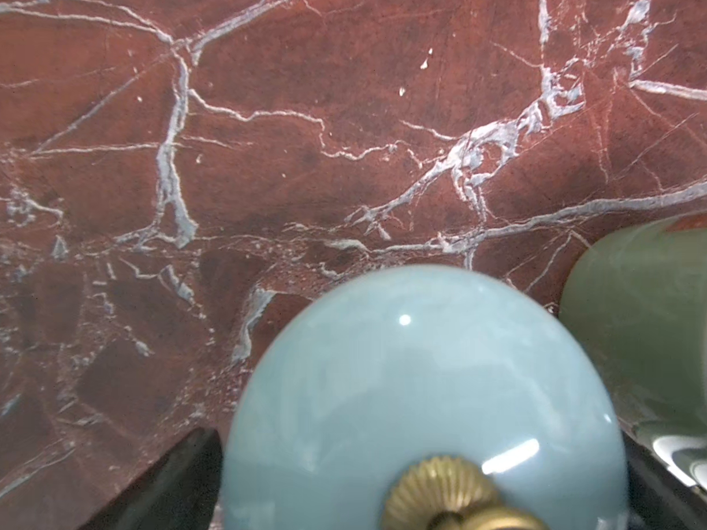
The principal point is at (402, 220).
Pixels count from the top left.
[request] Relative to the point where the closed fingertips meet, find the position of the light blue tea canister along the camera axes x right, y down, z forward. Give the answer in centimeters.
[reply] (0.4, -1.4, -2.9)
